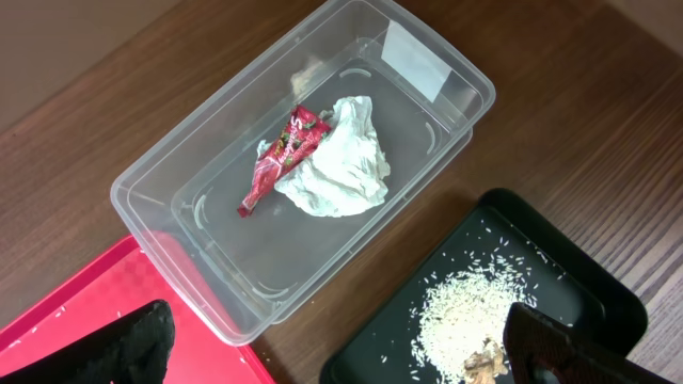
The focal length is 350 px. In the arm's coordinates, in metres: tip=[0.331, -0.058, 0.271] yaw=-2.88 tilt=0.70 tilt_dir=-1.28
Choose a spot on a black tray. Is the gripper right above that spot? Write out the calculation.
Black tray: pixel (587, 300)
Spot straight below the gripper: (346, 295)
Gap right in the image ≈ 0.254 m
Gap up in the image ≈ -0.005 m
Image right, in the arm's axes = (cos(yaw), sin(yaw)) = (cos(-2.88), sin(-2.88)) = (-0.966, -0.259)
Image up, in the arm's axes = (-sin(yaw), cos(yaw)) = (0.259, -0.966)
Move = gap right × image right + gap up × image up = 0.254 × (-0.966, -0.259) + (-0.005) × (0.259, -0.966) = (-0.247, -0.061) m
Goal = tip + move = (0.331, -0.058) + (-0.247, -0.061) = (0.084, -0.119) m
Length of the move = √((-0.247)² + (-0.061)²) = 0.254 m
Lined up (within 0.02 m)? 0.254 ≥ 0.02, so no
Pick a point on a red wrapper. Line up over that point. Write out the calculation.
Red wrapper: pixel (304, 131)
Spot straight below the gripper: (346, 295)
Gap right in the image ≈ -0.045 m
Gap up in the image ≈ 0.172 m
Image right, in the arm's axes = (cos(yaw), sin(yaw)) = (cos(-2.88), sin(-2.88)) = (-0.966, -0.259)
Image up, in the arm's axes = (-sin(yaw), cos(yaw)) = (0.259, -0.966)
Move = gap right × image right + gap up × image up = -0.045 × (-0.966, -0.259) + 0.172 × (0.259, -0.966) = (0.088, -0.154) m
Goal = tip + move = (0.331, -0.058) + (0.088, -0.154) = (0.419, -0.212) m
Length of the move = √(0.088² + (-0.154)²) = 0.177 m
Lined up before moving (within 0.02 m)? 0.177 ≥ 0.02, so no
